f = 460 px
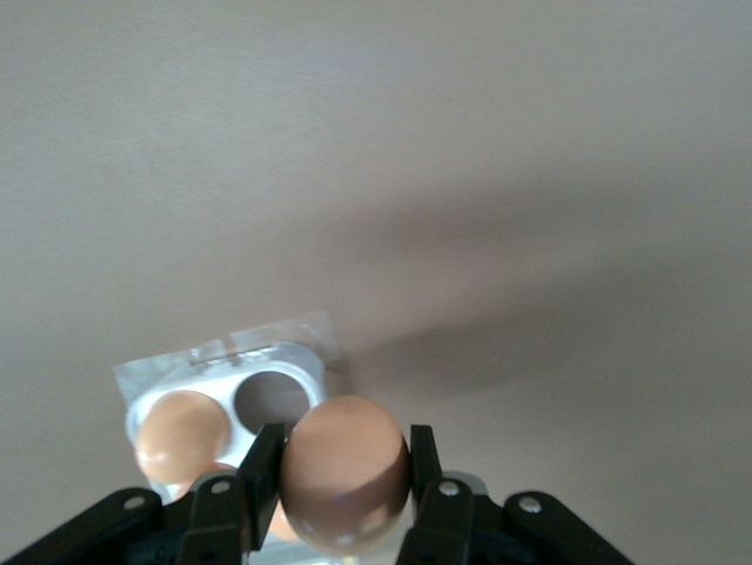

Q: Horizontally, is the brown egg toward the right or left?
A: left
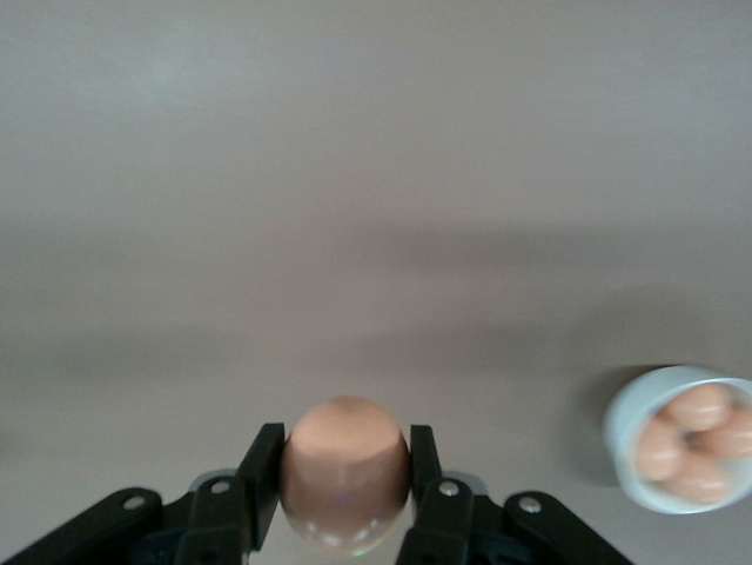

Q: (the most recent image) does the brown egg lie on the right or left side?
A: right
